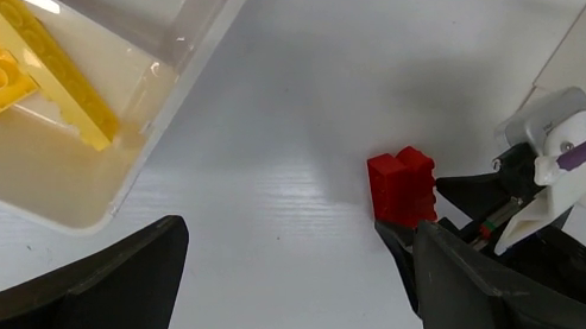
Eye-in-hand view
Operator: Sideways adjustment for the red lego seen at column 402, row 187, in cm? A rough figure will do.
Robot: right 7 cm
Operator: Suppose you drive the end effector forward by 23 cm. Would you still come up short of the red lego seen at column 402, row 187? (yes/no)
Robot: no
